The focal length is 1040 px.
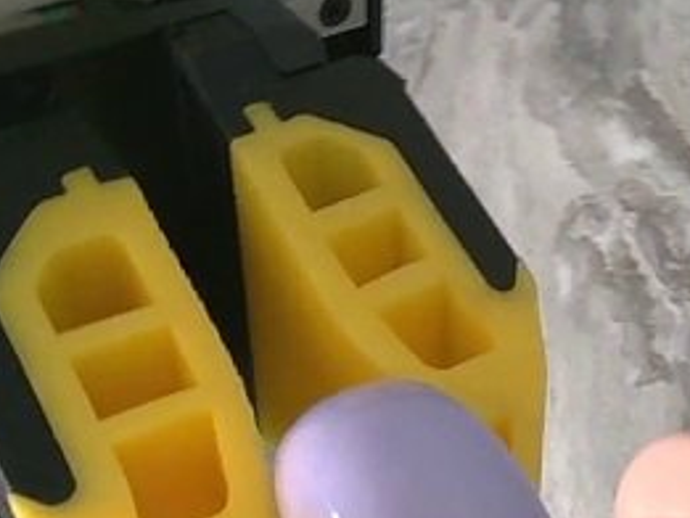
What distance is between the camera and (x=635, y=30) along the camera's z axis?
45.6cm

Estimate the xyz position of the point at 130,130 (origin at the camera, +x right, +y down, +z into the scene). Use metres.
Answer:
(-0.029, -0.017, 0.143)

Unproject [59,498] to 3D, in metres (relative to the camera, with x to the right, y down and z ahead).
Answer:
(-0.028, 0.023, 0.105)

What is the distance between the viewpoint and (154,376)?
11.7 centimetres

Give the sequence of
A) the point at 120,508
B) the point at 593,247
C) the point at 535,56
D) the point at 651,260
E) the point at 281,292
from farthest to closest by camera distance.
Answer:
the point at 535,56, the point at 593,247, the point at 651,260, the point at 281,292, the point at 120,508

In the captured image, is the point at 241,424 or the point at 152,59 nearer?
the point at 241,424

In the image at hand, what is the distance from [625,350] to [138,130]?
287 millimetres

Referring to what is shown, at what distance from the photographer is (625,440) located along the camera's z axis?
373mm

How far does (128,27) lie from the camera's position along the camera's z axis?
0.454ft

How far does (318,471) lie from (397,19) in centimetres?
58.1

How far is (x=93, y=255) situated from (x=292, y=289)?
0.078 ft

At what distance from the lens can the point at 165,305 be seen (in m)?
0.117

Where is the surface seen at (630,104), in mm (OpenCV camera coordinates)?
(125, -68, 441)

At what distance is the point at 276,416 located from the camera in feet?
0.503

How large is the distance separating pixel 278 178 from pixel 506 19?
445mm

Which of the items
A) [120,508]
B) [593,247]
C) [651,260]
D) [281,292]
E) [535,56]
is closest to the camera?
[120,508]

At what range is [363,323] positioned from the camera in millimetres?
122

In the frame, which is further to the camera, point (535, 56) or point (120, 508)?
point (535, 56)

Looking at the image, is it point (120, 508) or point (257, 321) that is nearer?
point (120, 508)

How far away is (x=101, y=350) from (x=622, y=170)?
34.9 cm

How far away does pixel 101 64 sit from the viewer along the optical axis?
137 millimetres

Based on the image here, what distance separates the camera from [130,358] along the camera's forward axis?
0.115 metres
